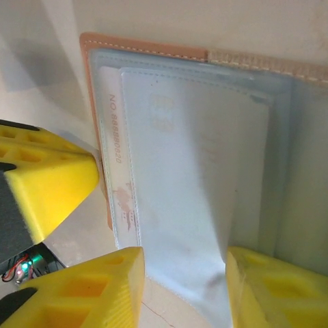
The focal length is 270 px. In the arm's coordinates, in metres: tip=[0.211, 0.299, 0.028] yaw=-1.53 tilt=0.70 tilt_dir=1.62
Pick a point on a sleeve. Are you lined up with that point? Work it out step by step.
Sleeve: at (190, 205)
Where the gripper would land if lowered straight down: (207, 240)
Gap right in the image ≈ -0.009 m
Gap up in the image ≈ 0.012 m
Image right, in the arm's axes = (cos(yaw), sin(yaw)) = (cos(-1.53), sin(-1.53)) = (0.041, -0.999)
Image up, in the arm's axes = (-sin(yaw), cos(yaw)) = (0.999, 0.041)
Move = gap right × image right + gap up × image up = -0.009 × (0.041, -0.999) + 0.012 × (0.999, 0.041) = (0.012, 0.009) m
Target = tip + move = (0.211, 0.299) + (0.012, 0.009) = (0.223, 0.308) m
Length of the move = √(0.012² + 0.009²) = 0.015 m
Lined up (within 0.02 m)? 0.015 < 0.02, so yes
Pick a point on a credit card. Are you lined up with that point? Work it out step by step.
Credit card: at (114, 137)
Where the gripper would land if lowered straight down: (207, 240)
Gap right in the image ≈ -0.049 m
Gap up in the image ≈ 0.030 m
Image right, in the arm's axes = (cos(yaw), sin(yaw)) = (cos(-1.53), sin(-1.53)) = (0.041, -0.999)
Image up, in the arm's axes = (-sin(yaw), cos(yaw)) = (0.999, 0.041)
Move = gap right × image right + gap up × image up = -0.049 × (0.041, -0.999) + 0.030 × (0.999, 0.041) = (0.028, 0.050) m
Target = tip + move = (0.211, 0.299) + (0.028, 0.050) = (0.239, 0.349) m
Length of the move = √(0.028² + 0.050²) = 0.057 m
Lined up (within 0.02 m)? 0.057 ≥ 0.02, so no
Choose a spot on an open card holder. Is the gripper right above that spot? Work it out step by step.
Open card holder: at (142, 48)
Where the gripper would land if lowered straight down: (207, 240)
Gap right in the image ≈ -0.033 m
Gap up in the image ≈ 0.066 m
Image right, in the arm's axes = (cos(yaw), sin(yaw)) = (cos(-1.53), sin(-1.53)) = (0.041, -0.999)
Image up, in the arm's axes = (-sin(yaw), cos(yaw)) = (0.999, 0.041)
Move = gap right × image right + gap up × image up = -0.033 × (0.041, -0.999) + 0.066 × (0.999, 0.041) = (0.065, 0.036) m
Target = tip + move = (0.211, 0.299) + (0.065, 0.036) = (0.276, 0.335) m
Length of the move = √(0.065² + 0.036²) = 0.074 m
Lined up (within 0.02 m)? 0.074 ≥ 0.02, so no
